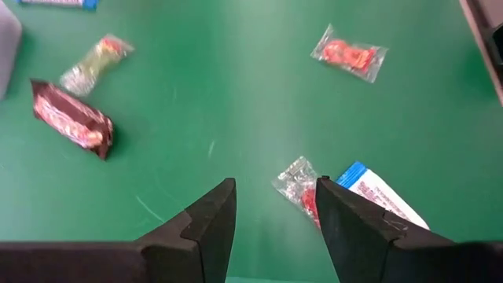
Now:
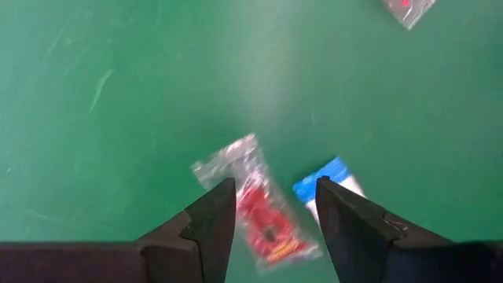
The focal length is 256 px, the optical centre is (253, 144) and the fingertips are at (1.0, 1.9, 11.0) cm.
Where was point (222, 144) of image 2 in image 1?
[286, 165]
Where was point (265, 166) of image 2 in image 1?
[313, 172]
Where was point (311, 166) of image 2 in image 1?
[343, 167]
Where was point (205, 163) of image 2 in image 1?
[278, 179]
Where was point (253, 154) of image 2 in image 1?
[305, 167]
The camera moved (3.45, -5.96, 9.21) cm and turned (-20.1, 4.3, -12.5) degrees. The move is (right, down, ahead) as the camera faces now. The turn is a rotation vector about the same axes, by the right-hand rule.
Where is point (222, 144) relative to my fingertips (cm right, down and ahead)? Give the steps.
In image 1: (286, 165)
Lens distortion: small
Corrected for the turn = (286, 165) rotated by (20.1, -4.3, 12.5) degrees = (272, 79)
Parallax in y = 79 - 144 = -65 px
Pixels from centre = 79 - 144 = -65 px
Depth = (focal length * move down - pixels from centre * move ahead) / parallax = (256 * (-5.96) - (-65) * 9.21) / (-65) = (-1525.76 - (-598.65)) / (-65) = -927.11 / (-65) = 14.3 cm
Right of the camera = (x - centre x) * depth / focal length = (222 - 253) * 14.3 / 256 = -1.7 cm
Down from the camera = (y - centre y) * depth / focal length = (144 - 144) * 14.3 / 256 = 0.0 cm
From the fingertips = (right, down, depth) - fingertips = (-1.7, 0.0, 14.3) - (1.0, 1.9, 11.0) = (-2.7, -1.9, 3.3) cm
Would closing now pinch that exact spot? no
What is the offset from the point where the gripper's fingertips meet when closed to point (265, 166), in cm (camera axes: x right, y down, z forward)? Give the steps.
In image 1: (313, 172)
Lens distortion: small
Corrected for the turn = (313, 172) rotated by (20.1, -4.3, 12.5) degrees = (296, 92)
Parallax in y = 92 - 166 = -74 px
Pixels from centre = 92 - 144 = -52 px
Depth = (focal length * move down - pixels from centre * move ahead) / parallax = (256 * (-5.96) - (-52) * 9.21) / (-74) = (-1525.76 - (-478.92)) / (-74) = -1046.84 / (-74) = 14.1 cm
Right of the camera = (x - centre x) * depth / focal length = (265 - 253) * 14.1 / 256 = 0.7 cm
Down from the camera = (y - centre y) * depth / focal length = (166 - 144) * 14.1 / 256 = 1.2 cm
From the fingertips = (right, down, depth) - fingertips = (0.7, 1.2, 14.1) - (1.0, 1.9, 11.0) = (-0.3, -0.7, 3.1) cm
Would closing now pinch that exact spot? no
